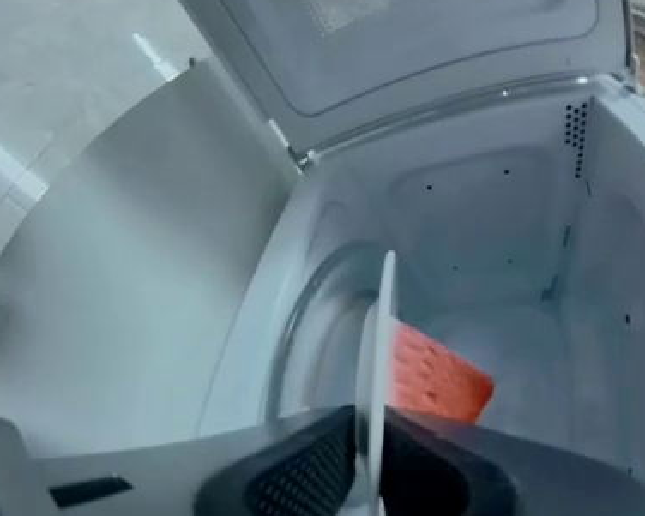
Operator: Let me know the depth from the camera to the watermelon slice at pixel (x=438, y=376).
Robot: 4.9 in
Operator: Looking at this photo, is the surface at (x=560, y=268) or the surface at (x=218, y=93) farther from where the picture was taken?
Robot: the surface at (x=560, y=268)
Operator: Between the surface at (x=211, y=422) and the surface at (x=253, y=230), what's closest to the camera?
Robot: the surface at (x=211, y=422)
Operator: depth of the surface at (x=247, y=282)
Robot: 6.6 in
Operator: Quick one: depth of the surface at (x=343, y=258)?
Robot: 6.7 in
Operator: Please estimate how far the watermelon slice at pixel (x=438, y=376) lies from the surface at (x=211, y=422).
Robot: 4.6 in
